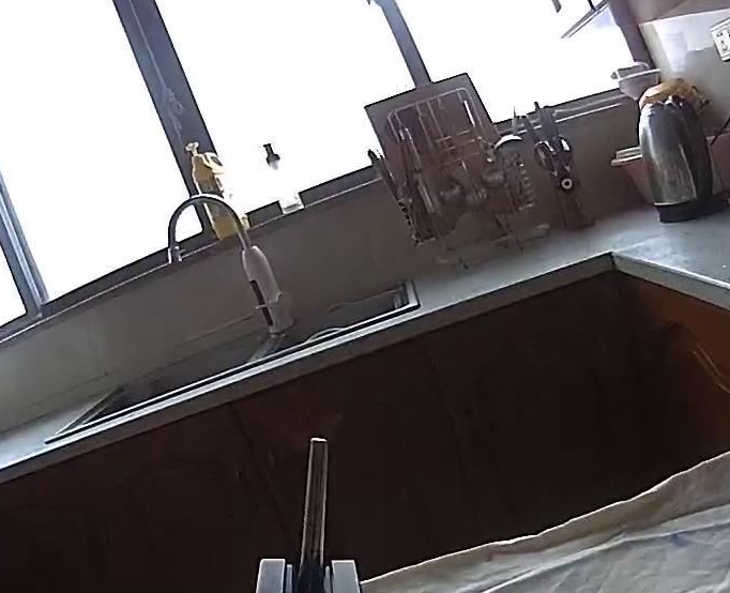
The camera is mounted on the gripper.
(1) How much farther into the scene does the spot at pixel x=93, y=195 lie than the spot at pixel x=557, y=184?
Solution: 0.44 m.
(2) Is the distance from the camera to the spot at pixel x=26, y=405 greater than the distance to the spot at pixel x=45, y=470? Reply YES or NO.
Solution: YES.
(3) What's the as-the-crow-flies distance from the spot at pixel x=557, y=184 to the spot at pixel x=405, y=337?
Solution: 0.60 m.
(4) Quick check: how far is the spot at pixel x=45, y=470 from the spot at pixel x=26, y=405?
Solution: 0.72 m.
(5) what depth is the spot at pixel x=405, y=337 at
Solution: 1.12 m.
(6) I need the actual distance from the spot at pixel x=93, y=195 to the spot at pixel x=32, y=201, not the on-screen one.
Solution: 0.22 m.
(7) does the spot at pixel x=32, y=201 sit further than 4 m away from the lens
Reply YES or NO.
Solution: NO.
